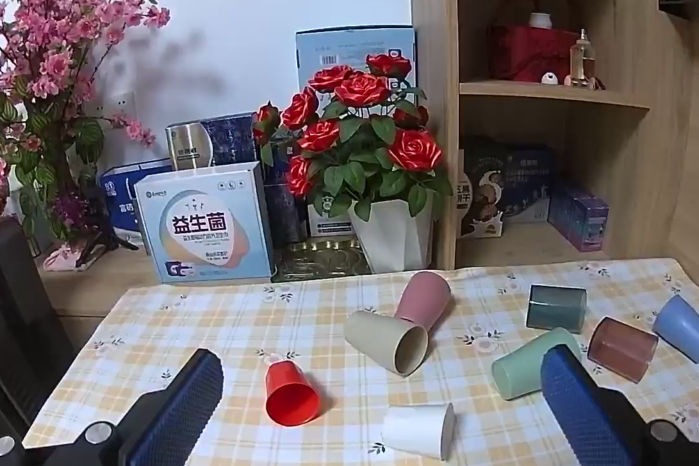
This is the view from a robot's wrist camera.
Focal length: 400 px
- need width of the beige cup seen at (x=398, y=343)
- 6.2 cm
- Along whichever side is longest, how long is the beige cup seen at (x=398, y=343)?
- 11.9 cm
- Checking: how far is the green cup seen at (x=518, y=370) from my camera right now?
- 43.2 cm
